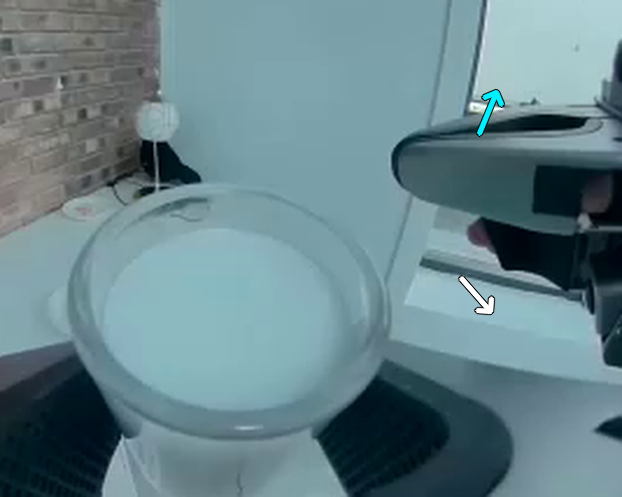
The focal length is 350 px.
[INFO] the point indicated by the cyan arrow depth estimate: 1466 mm.
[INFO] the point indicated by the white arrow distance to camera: 1508 mm.
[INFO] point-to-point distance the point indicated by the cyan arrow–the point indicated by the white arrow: 938 mm.
